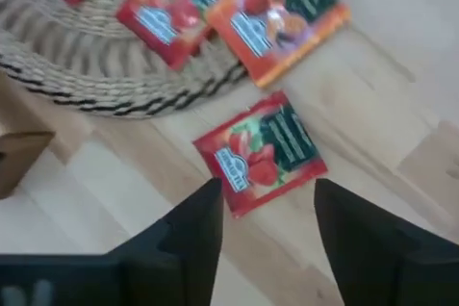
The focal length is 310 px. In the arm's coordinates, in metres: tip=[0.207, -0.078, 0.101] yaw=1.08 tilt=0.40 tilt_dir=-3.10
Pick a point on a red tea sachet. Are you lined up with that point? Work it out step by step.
Red tea sachet: at (259, 151)
Spot straight below the gripper: (289, 159)
Gap right in the picture ≈ -0.022 m
Gap up in the picture ≈ 0.005 m
Picture right, in the arm's axes = (cos(yaw), sin(yaw)) = (cos(1.08), sin(1.08)) = (0.471, 0.882)
Picture up, in the arm's axes = (-sin(yaw), cos(yaw)) = (-0.882, 0.471)
Move = gap right × picture right + gap up × picture up = -0.022 × (0.471, 0.882) + 0.005 × (-0.882, 0.471) = (-0.015, -0.017) m
New position = tip + move = (0.207, -0.078) + (-0.015, -0.017) = (0.192, -0.095) m
Distance to move = √((-0.015)² + (-0.017)²) = 0.023 m
Lined up (within 0.02 m)? 0.023 ≥ 0.02, so no
